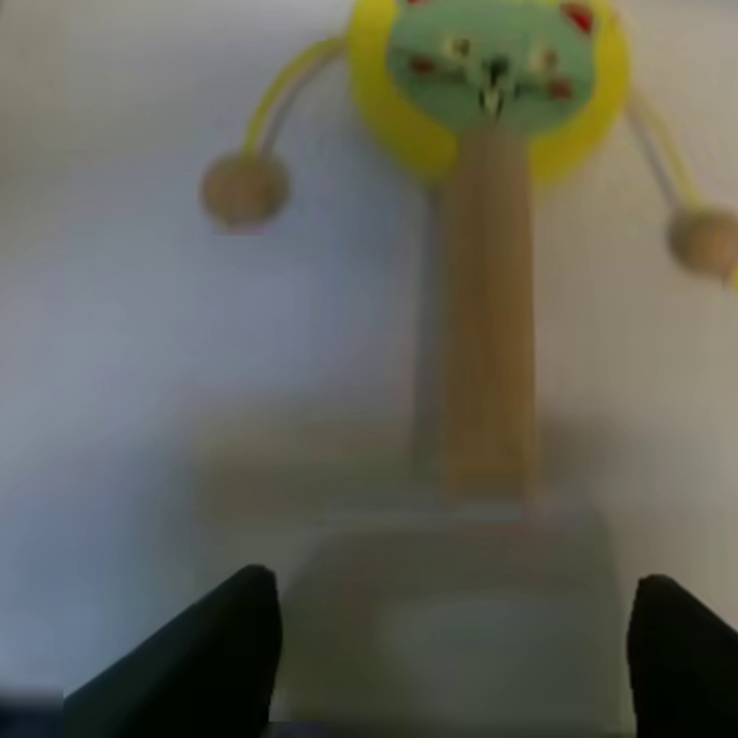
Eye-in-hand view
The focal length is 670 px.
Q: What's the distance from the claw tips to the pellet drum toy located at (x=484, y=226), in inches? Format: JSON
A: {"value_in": 2}
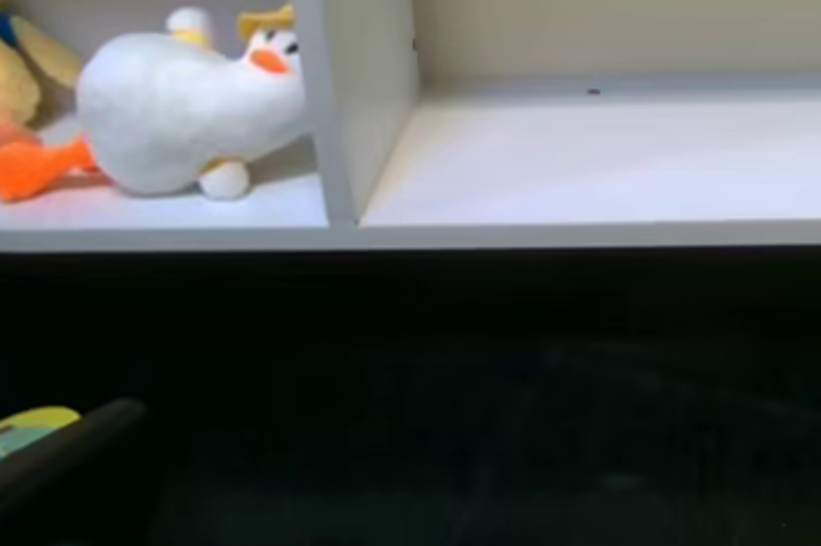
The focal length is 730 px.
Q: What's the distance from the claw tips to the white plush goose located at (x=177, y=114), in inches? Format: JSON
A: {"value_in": 11}
